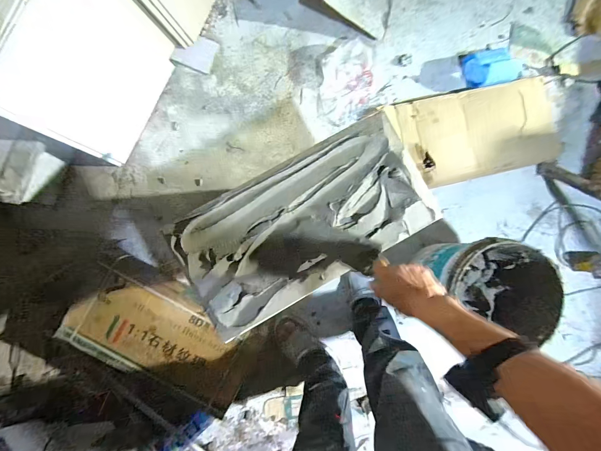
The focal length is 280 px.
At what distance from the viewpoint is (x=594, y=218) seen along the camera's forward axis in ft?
3.484

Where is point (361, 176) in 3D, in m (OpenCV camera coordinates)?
(0.144, -0.116, 0.663)

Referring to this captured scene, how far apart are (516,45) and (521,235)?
0.729m

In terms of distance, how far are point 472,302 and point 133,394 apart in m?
1.285

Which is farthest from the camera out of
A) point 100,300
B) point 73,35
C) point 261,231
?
point 100,300

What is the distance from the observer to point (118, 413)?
41.41 inches

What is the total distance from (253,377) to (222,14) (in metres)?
1.363

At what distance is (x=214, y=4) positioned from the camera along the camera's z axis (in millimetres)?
1025

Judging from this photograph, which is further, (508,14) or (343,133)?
(508,14)

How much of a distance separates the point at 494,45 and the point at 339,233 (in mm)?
1049

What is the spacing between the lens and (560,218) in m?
1.111

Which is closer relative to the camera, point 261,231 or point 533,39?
point 261,231

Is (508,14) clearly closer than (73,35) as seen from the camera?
No

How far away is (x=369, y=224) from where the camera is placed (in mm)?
664

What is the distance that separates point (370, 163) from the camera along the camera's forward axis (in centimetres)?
66.3

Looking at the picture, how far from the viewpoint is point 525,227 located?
1.117 meters

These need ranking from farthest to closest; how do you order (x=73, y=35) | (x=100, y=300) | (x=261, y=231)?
(x=100, y=300)
(x=73, y=35)
(x=261, y=231)

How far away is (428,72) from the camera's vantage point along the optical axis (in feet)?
3.631

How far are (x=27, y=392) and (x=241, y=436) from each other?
915 millimetres

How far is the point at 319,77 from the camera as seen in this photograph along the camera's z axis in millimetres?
1050

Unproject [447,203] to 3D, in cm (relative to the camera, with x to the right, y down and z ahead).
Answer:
(58.8, -9.0, 111.6)

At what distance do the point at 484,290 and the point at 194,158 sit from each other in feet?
3.755

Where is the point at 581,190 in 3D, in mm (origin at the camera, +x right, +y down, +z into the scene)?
(1057, -133, 1049)
